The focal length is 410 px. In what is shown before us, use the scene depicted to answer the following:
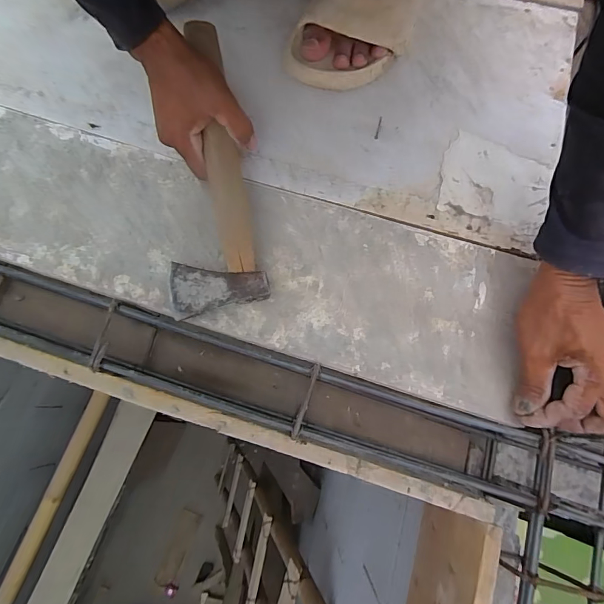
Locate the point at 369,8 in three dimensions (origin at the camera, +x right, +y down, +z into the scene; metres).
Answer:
(0.076, -0.331, 0.459)

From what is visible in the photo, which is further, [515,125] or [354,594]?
[354,594]

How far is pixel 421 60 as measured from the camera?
501 millimetres

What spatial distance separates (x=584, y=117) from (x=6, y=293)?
0.626 meters

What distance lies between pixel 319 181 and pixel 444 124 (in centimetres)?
16.5

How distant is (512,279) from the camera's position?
1.405 feet

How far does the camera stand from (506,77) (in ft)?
1.616

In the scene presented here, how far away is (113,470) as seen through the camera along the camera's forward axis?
1.645 m

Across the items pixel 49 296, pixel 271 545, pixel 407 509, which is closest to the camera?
pixel 49 296

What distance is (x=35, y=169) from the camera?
1.491 ft

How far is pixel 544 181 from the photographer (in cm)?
45.3

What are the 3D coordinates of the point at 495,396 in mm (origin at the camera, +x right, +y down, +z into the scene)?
(188, 92, 396)

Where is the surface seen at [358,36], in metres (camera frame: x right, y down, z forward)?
(0.065, -0.304, 0.465)

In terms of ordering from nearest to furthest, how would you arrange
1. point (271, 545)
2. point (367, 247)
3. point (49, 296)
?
point (367, 247)
point (49, 296)
point (271, 545)

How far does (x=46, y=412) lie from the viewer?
1.836m

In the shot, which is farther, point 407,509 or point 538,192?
point 407,509

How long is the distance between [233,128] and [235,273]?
0.490 feet

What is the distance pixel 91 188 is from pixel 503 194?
0.457 meters

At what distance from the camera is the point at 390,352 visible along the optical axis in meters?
0.409

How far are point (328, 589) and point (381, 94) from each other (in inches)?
47.35

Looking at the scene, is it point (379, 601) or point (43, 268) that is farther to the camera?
point (379, 601)

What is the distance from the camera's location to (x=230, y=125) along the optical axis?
414 mm

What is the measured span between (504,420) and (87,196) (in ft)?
1.613
